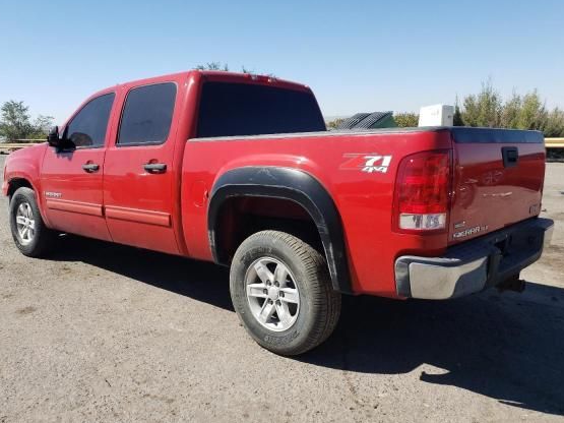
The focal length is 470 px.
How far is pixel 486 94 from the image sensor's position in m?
22.1

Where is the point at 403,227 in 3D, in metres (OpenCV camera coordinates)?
(0.64, 0.08, 2.46)

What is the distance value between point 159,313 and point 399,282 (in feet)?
7.14

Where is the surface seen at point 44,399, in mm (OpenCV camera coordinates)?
(-1335, 1053, 2614)

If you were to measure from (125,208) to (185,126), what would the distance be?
0.98m

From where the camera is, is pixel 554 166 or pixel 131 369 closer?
pixel 131 369

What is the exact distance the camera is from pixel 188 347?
325cm

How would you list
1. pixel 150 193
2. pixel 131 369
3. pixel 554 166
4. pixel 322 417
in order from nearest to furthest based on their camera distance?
pixel 322 417 → pixel 131 369 → pixel 150 193 → pixel 554 166

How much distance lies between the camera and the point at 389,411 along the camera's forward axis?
2525 millimetres

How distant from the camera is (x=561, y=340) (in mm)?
3368

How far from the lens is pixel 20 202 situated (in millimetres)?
5616

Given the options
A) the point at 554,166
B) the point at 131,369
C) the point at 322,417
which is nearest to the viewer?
the point at 322,417

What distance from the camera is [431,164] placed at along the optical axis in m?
2.38

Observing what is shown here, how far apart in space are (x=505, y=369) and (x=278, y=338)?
4.72 ft

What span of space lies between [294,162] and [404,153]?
709 mm

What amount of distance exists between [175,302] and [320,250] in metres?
1.62

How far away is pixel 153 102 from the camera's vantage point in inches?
157

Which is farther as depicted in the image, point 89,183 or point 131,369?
point 89,183

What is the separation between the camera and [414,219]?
7.97 ft

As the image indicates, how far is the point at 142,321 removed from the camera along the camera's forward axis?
370 cm

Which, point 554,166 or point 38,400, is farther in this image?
point 554,166

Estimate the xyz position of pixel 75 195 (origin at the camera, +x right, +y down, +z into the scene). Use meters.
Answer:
(-2.05, -0.16, 4.65)

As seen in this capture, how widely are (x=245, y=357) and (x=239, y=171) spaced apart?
1.23 meters
